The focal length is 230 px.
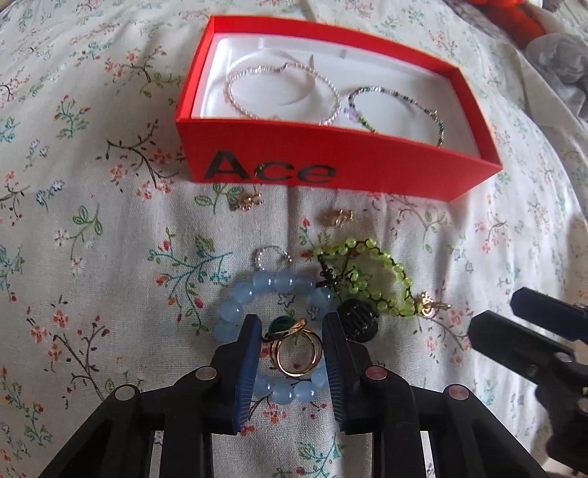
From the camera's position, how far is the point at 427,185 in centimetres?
15.1

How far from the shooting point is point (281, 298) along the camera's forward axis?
139 millimetres

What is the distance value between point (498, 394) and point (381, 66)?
0.854 ft

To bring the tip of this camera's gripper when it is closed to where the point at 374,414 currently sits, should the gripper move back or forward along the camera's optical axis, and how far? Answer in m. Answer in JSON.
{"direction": "back", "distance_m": 0.066}

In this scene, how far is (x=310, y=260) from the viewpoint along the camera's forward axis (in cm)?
14.9

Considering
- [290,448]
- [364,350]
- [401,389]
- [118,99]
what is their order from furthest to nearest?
1. [118,99]
2. [290,448]
3. [364,350]
4. [401,389]

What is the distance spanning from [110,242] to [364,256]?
0.143 meters

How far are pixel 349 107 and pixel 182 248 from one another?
0.117 m

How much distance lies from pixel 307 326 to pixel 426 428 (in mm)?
85

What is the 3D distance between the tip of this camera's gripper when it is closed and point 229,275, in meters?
0.040

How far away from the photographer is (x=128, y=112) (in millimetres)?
139

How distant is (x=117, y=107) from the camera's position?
13.7 centimetres

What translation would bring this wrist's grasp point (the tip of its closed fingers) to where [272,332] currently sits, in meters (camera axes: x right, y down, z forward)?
(-0.011, 0.008, 0.000)

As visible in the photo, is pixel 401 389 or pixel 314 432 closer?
pixel 401 389

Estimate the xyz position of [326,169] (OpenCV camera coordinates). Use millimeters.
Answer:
(17, -41, 138)

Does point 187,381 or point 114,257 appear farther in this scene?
point 114,257

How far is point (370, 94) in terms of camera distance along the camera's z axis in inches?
5.50

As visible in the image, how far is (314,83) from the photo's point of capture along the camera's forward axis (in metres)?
0.135

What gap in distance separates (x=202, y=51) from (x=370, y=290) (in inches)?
6.37

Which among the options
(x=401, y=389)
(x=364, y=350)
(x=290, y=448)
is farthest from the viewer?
(x=290, y=448)

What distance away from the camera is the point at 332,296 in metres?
0.143

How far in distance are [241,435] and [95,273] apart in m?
0.115

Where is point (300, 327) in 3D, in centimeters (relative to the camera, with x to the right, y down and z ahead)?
(0.3, 4.1, 13.5)

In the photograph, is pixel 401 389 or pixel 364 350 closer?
pixel 401 389

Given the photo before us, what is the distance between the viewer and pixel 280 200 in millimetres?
154

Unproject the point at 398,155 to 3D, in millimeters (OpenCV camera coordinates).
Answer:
(51, -45, 121)

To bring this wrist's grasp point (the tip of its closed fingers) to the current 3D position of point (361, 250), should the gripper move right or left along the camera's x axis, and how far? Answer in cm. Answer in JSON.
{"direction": "right", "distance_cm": 3.8}
